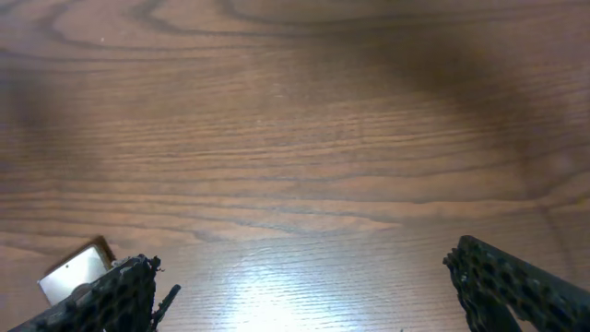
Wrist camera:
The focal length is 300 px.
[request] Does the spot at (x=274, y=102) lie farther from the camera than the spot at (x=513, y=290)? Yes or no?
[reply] Yes.
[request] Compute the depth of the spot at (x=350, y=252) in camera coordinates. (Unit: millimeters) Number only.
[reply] 295
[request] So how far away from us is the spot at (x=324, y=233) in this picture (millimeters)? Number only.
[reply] 298
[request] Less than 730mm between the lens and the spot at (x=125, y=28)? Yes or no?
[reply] Yes.
